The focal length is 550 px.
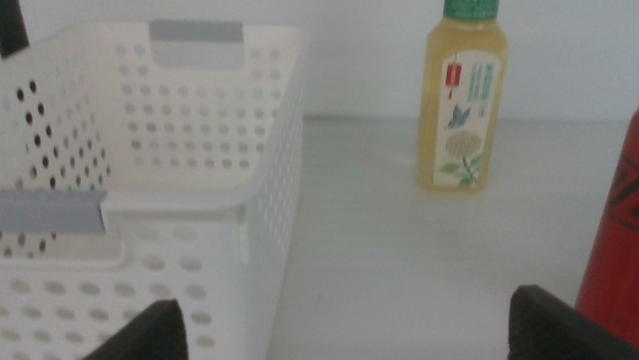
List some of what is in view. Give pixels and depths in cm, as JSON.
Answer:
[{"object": "dustbin", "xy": [129, 202], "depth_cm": 20.7}]

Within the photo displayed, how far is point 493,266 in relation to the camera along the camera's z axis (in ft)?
1.309

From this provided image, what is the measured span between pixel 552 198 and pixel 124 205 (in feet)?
1.297

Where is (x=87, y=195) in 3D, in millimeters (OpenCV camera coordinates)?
(-86, 6, 211)

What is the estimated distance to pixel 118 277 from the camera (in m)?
0.230

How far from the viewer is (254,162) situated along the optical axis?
0.473 metres

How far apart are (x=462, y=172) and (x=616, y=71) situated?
0.250 meters

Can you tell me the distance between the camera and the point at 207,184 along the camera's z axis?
0.485 m

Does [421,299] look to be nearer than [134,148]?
Yes

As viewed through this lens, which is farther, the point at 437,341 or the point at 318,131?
the point at 318,131

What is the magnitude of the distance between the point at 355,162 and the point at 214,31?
20.0 cm

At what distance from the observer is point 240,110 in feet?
1.483

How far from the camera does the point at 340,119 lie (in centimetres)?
64.3

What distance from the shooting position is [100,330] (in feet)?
0.808

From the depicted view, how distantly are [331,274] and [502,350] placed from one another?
0.412ft

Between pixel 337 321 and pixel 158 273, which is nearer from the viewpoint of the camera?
pixel 158 273

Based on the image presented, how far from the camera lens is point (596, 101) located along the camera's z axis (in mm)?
604

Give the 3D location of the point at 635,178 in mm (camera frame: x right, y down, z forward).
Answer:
(155, -1, 268)
